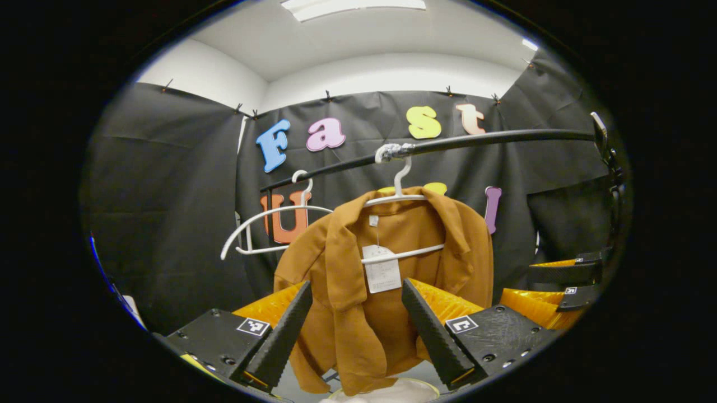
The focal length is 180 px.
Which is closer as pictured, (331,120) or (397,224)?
(397,224)

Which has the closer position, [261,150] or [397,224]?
[397,224]

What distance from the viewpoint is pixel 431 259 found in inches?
9.59

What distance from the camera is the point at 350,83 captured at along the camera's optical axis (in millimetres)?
1209

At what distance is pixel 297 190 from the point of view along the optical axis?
83.5 cm

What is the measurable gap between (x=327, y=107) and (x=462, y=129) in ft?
2.413

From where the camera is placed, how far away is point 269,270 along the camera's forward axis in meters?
0.830

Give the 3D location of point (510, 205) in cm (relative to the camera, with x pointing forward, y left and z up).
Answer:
(66.5, -77.2, 0.4)

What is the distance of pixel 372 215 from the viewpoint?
0.814 ft

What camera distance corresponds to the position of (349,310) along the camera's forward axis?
0.201 m

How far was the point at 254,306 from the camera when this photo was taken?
85 mm

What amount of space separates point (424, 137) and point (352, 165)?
0.637m

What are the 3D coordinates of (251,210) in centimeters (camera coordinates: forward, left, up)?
(84.1, 56.5, -3.0)

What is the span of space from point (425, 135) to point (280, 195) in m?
0.783

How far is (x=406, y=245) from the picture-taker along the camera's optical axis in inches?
9.70

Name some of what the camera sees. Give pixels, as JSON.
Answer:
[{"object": "white plastic hanger", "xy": [399, 193]}, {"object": "brown collared jacket", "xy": [415, 291]}]

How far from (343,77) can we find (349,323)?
71.89 inches

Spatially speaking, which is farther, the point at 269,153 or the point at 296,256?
the point at 269,153
